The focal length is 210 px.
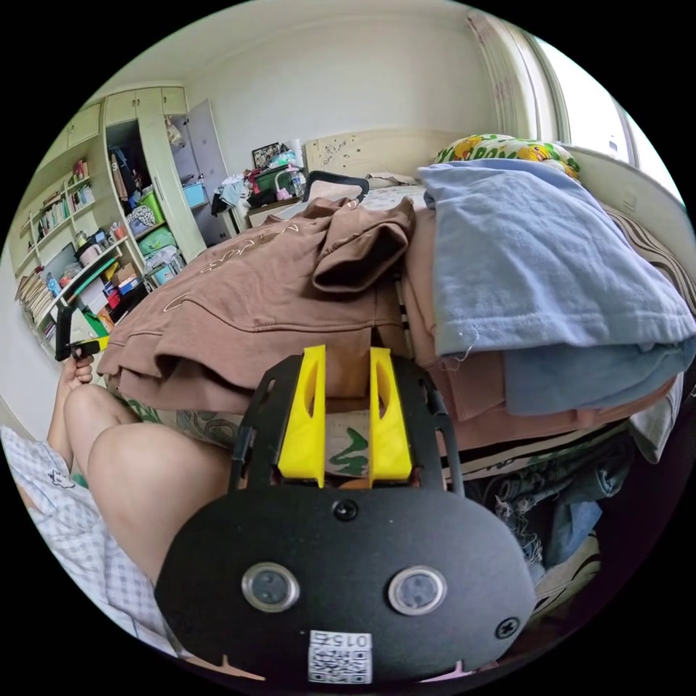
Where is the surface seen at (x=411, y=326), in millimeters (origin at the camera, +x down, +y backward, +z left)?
(-24, -190, -63)

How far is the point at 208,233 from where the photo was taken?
2.382 metres

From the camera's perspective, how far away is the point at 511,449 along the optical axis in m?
0.148

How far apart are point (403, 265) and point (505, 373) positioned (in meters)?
0.177

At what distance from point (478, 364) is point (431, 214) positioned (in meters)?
0.253

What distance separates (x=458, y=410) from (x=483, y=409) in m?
0.021

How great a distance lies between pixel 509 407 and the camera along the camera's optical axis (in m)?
0.127

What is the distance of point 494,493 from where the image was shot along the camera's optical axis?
228 millimetres

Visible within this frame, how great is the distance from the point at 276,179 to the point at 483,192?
7.581 feet

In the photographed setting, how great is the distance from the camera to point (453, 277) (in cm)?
13.9

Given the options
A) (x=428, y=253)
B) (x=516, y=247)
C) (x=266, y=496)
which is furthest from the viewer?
(x=428, y=253)

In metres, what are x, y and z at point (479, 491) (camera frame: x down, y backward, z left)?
(0.252, -0.274, -0.243)

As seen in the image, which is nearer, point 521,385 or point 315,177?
point 521,385

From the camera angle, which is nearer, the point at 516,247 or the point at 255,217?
the point at 516,247

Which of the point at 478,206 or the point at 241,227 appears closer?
the point at 478,206

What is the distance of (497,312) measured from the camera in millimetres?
107

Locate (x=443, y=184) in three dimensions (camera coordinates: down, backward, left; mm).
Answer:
(-211, -191, -123)

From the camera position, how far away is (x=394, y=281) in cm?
25.1

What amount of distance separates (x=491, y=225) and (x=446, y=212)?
2.55 inches

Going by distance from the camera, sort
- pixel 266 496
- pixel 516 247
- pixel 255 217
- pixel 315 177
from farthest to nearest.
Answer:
1. pixel 255 217
2. pixel 315 177
3. pixel 516 247
4. pixel 266 496

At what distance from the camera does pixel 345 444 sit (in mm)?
196

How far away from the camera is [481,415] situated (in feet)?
0.472

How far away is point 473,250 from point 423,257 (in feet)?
0.269
